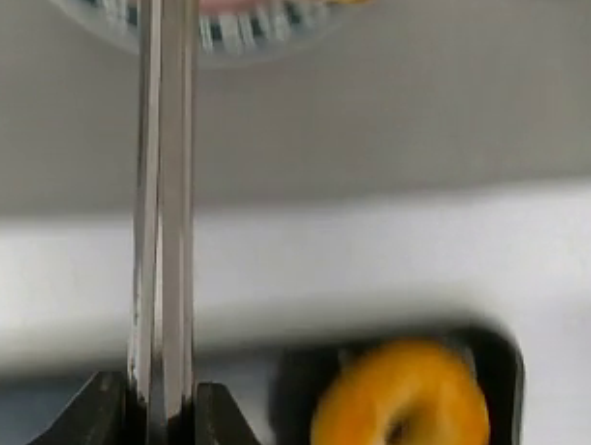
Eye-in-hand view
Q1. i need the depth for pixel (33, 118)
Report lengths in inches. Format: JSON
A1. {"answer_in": 12.5}

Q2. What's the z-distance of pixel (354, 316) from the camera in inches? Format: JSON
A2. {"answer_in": 15.7}

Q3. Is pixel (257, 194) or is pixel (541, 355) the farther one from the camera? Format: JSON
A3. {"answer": "pixel (541, 355)"}

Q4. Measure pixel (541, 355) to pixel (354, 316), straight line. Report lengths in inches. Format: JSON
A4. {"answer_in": 4.8}

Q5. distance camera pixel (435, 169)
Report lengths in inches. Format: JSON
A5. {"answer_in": 15.4}

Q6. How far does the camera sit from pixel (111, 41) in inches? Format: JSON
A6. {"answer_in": 12.8}

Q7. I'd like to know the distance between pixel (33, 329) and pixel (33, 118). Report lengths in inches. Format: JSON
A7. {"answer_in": 3.8}

